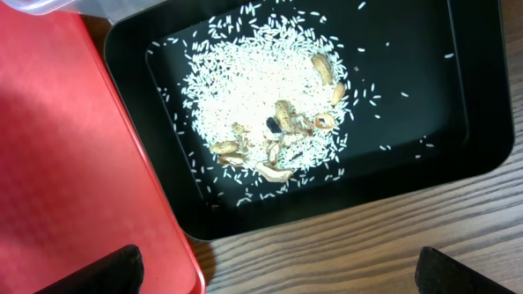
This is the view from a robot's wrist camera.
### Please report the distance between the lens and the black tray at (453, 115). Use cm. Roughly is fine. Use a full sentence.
The black tray at (453, 115) is at a depth of 24 cm.

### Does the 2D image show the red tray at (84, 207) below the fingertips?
No.

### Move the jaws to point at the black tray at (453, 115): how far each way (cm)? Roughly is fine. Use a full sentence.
Getting the TCP in line with the black tray at (453, 115) takes 14 cm right and 0 cm up.

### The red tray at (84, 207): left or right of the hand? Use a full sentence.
Measured against the claw, the red tray at (84, 207) lies left.

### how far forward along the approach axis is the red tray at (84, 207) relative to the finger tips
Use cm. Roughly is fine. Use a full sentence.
The axial distance from the jaws to the red tray at (84, 207) is 17 cm.

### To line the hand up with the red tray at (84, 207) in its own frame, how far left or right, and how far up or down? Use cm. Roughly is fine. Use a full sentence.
The sideways and vertical offset from the gripper's axis to the red tray at (84, 207) is 20 cm left and 10 cm down.

